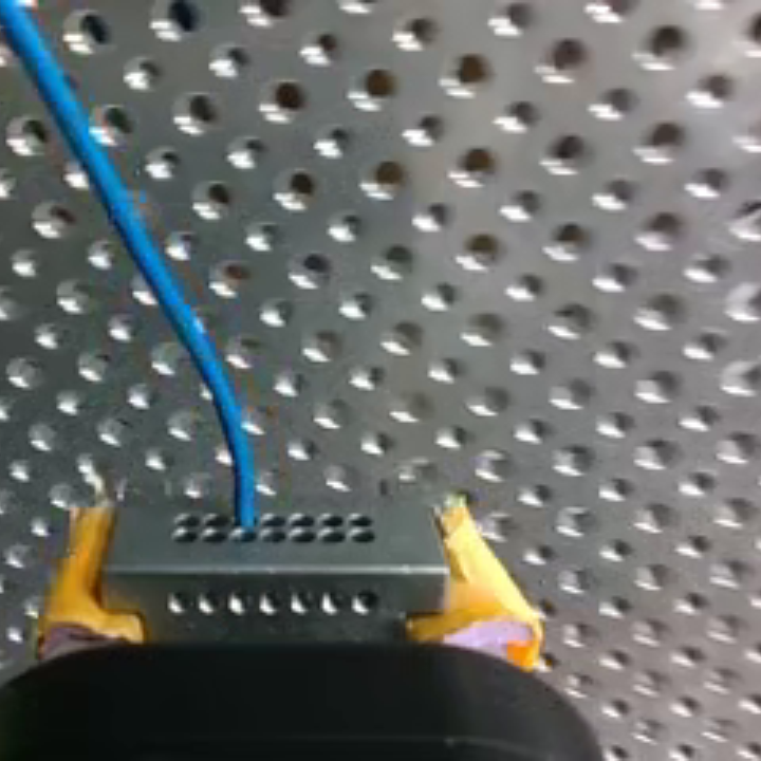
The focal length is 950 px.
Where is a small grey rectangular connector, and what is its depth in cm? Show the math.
Location: (325, 575)
Edge pixels: (106, 569), (445, 569)
Size in the image = 445 - 106 = 339 px
Physical size ≈ 4.0 cm
Distance = focal length · physical size / size in the image = 950 · 4.0 / 339 = 11.2 cm
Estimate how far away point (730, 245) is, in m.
0.22
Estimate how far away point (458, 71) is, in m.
0.21
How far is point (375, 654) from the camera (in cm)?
8.3
